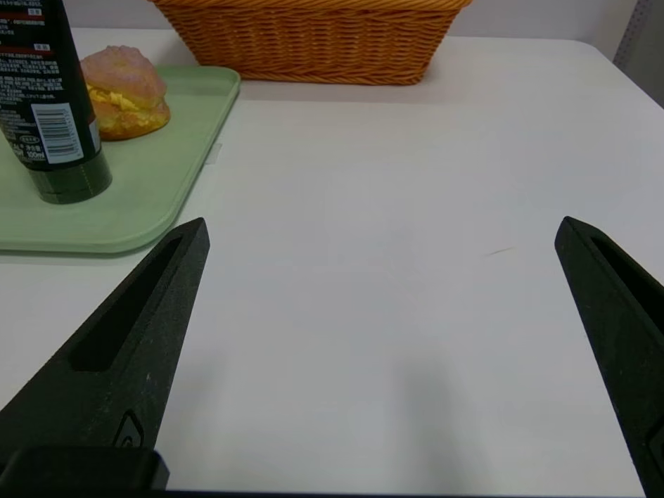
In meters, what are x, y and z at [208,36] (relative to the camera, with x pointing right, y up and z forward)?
(-0.114, 0.197, 0.423)

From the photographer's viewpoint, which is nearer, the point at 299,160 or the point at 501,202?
the point at 501,202

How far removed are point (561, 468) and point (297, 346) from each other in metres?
0.122

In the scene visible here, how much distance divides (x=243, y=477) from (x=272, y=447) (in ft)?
0.050

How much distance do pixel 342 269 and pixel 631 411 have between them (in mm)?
184

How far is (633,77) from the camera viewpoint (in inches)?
23.99

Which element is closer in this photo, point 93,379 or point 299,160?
point 93,379

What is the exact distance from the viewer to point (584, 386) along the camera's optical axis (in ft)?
0.664

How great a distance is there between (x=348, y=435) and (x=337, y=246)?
0.118 m

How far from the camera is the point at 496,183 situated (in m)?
0.324

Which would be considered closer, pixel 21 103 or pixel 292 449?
pixel 292 449

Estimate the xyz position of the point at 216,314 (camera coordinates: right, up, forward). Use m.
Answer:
(-0.059, -0.034, 0.236)

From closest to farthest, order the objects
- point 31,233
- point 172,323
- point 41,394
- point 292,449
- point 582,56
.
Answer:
1. point 41,394
2. point 172,323
3. point 292,449
4. point 31,233
5. point 582,56

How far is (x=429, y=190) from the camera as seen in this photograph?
318 mm

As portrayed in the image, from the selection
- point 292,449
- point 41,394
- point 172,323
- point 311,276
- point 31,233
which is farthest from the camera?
point 31,233

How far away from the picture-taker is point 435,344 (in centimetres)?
22.0

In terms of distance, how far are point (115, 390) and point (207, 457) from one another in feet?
0.414

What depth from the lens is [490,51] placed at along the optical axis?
0.532 m

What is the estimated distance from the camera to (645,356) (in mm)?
79

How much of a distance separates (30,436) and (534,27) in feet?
2.156

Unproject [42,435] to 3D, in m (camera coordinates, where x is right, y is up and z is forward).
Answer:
(-0.039, -0.025, 0.062)

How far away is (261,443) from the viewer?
18.4 cm

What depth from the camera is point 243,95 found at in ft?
1.431
